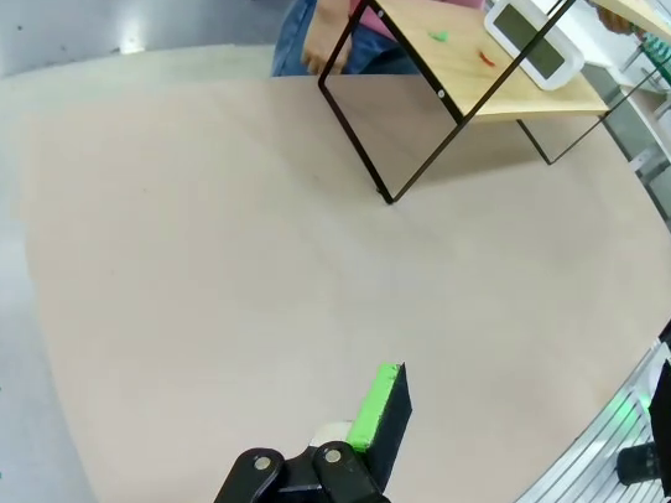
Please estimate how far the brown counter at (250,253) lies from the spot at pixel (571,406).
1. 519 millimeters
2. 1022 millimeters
1
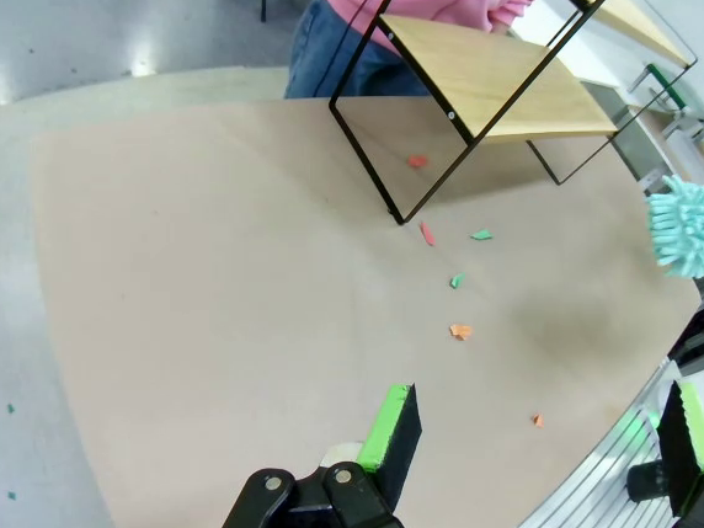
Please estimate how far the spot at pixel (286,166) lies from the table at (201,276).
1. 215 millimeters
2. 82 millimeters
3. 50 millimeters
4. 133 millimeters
1
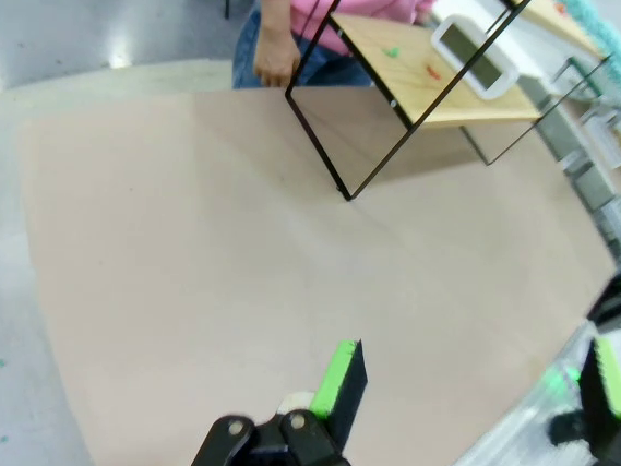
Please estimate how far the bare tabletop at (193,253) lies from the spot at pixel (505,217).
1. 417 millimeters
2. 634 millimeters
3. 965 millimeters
2
